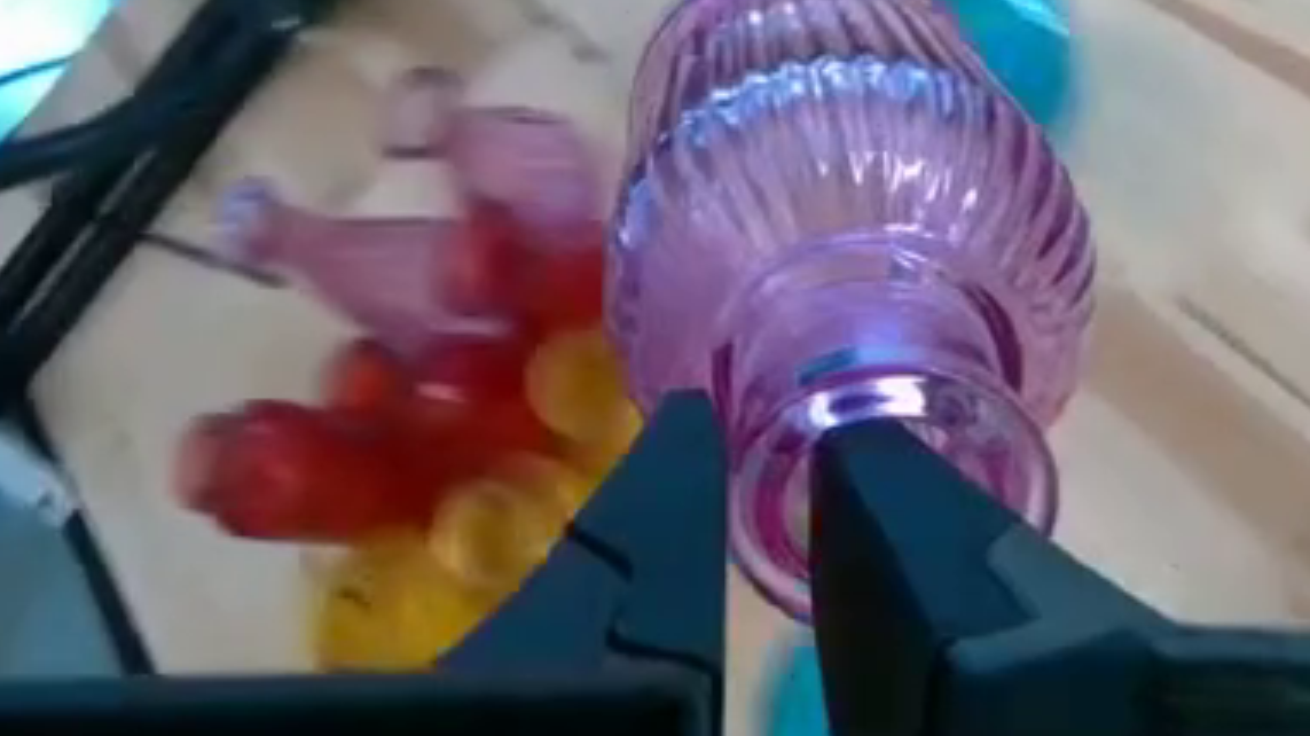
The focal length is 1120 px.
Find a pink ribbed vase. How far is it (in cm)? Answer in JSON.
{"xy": [847, 249], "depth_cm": 11.8}
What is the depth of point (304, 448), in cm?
40.5
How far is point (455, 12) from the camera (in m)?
0.647
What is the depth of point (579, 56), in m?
0.588
